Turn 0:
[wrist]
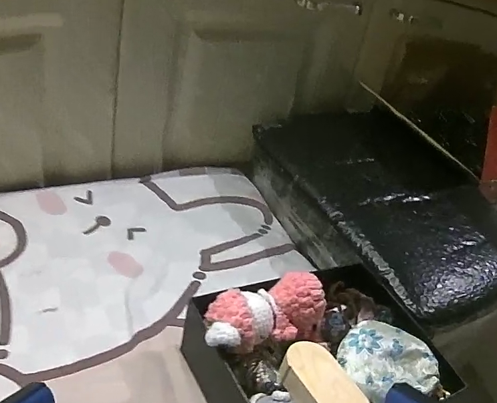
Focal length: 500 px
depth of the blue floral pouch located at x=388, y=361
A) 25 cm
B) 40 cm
B)
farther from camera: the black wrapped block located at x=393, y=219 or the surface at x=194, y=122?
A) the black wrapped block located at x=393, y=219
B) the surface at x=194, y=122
B)
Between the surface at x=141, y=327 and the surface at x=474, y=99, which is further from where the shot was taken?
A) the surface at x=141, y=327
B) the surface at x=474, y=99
B)
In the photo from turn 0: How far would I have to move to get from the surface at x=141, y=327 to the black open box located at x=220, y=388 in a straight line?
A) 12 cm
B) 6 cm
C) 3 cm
A)
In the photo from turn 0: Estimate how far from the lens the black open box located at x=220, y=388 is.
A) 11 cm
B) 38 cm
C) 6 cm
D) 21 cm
B)
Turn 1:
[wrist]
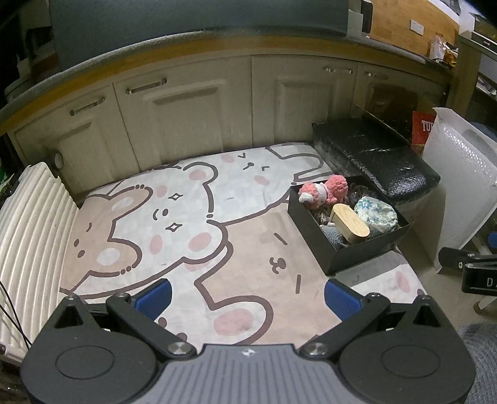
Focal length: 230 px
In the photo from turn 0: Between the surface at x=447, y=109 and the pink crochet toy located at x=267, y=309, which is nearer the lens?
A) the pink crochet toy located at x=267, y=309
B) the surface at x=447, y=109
A)
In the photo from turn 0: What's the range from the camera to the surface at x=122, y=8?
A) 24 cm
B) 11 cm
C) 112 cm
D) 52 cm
D)
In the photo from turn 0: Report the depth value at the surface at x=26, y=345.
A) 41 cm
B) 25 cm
A)
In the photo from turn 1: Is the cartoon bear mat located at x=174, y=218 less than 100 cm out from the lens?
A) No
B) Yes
B)
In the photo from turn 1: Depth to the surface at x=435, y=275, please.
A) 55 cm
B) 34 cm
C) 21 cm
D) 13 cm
A)
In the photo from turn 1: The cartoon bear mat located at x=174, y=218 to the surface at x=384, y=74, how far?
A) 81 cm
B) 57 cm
A)
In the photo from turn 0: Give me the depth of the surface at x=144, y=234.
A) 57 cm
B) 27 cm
A)
